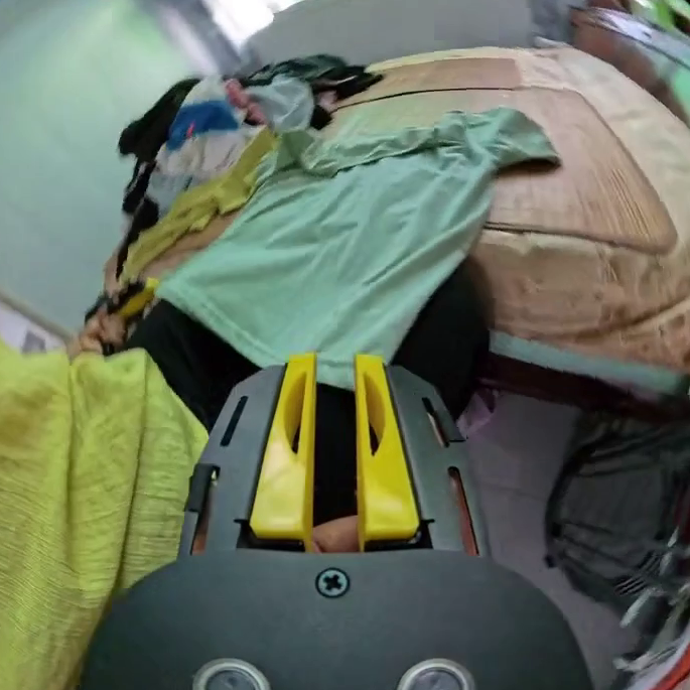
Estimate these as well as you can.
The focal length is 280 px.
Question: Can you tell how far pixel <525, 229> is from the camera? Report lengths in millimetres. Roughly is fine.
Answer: 415

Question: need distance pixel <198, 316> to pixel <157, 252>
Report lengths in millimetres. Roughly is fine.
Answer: 824

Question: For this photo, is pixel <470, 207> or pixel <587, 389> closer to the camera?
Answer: pixel <470, 207>

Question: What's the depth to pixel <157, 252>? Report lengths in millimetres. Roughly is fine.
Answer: 1079

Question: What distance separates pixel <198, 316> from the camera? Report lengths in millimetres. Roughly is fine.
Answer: 561

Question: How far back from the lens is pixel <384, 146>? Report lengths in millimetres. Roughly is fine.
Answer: 705

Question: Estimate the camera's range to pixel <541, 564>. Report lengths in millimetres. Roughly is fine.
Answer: 661

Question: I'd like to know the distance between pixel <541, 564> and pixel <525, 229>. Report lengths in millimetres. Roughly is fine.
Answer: 1068

